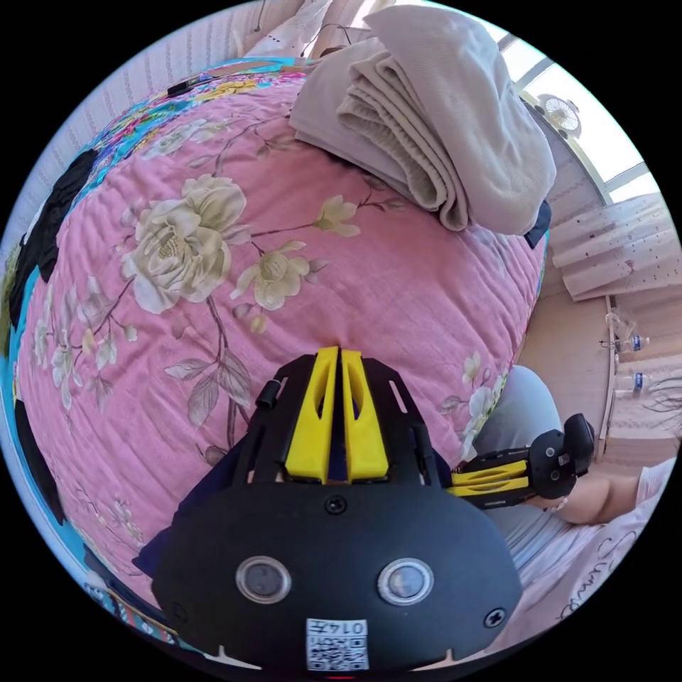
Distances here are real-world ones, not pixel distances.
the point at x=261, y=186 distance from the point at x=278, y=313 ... 17.4 centimeters
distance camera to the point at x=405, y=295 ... 20.6 centimeters
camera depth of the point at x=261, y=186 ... 18.8 centimeters
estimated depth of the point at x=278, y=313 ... 17.9 centimeters
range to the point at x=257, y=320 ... 17.6 centimeters
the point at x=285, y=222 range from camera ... 18.9 centimeters
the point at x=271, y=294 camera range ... 17.9 centimeters
